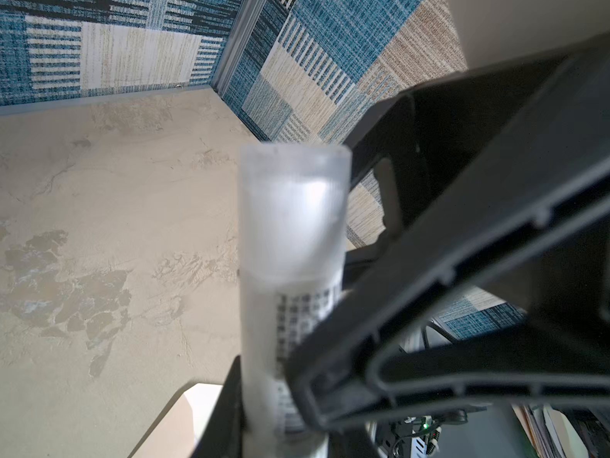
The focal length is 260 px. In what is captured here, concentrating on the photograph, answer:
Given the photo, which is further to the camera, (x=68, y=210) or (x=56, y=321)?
(x=68, y=210)

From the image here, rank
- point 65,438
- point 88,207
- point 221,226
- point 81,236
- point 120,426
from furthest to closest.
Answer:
point 221,226 → point 88,207 → point 81,236 → point 120,426 → point 65,438

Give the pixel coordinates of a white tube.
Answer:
[289,222]

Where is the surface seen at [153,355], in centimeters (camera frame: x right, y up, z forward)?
(-18.5, -14.4, 30.8)

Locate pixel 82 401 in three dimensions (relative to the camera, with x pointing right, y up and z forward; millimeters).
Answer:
(-225, -163, 251)

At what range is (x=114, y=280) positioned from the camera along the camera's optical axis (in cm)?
31.8

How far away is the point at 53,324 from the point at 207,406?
191mm

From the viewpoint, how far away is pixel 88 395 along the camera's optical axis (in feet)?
0.842

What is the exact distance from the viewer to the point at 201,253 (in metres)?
0.413

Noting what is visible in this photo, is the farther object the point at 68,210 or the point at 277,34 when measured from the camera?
the point at 277,34

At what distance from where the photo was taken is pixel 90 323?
0.284 meters

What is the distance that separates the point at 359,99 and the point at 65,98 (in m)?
0.574

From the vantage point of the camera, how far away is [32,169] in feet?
1.045

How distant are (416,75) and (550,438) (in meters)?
0.884

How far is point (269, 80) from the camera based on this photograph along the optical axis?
2.185 ft

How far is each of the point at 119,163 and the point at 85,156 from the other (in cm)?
4.4

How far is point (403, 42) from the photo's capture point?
52.1 cm

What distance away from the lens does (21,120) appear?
338mm
